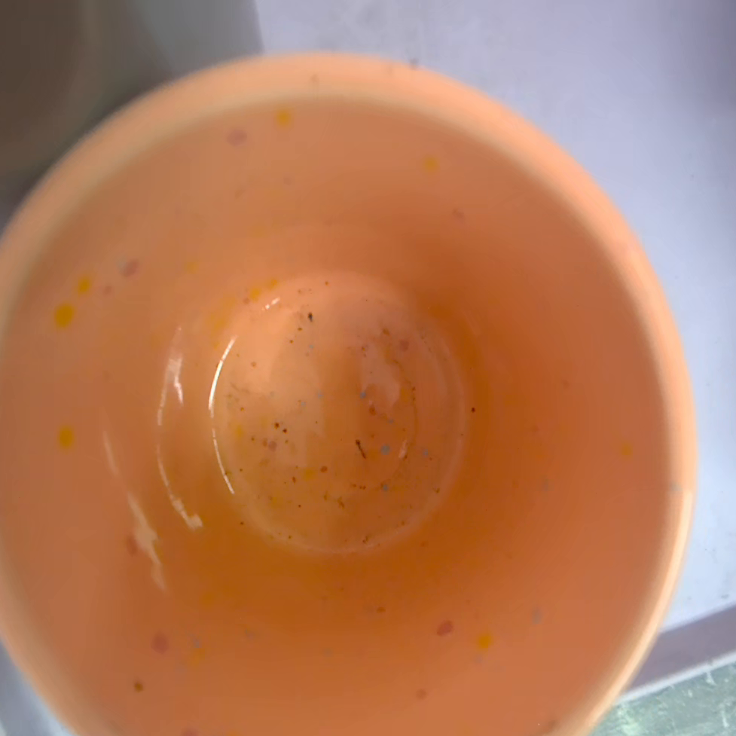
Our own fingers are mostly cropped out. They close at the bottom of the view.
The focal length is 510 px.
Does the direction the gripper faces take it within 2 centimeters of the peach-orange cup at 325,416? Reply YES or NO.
NO
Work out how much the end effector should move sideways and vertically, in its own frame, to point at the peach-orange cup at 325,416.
left 0.8 centimeters, up 3.6 centimeters
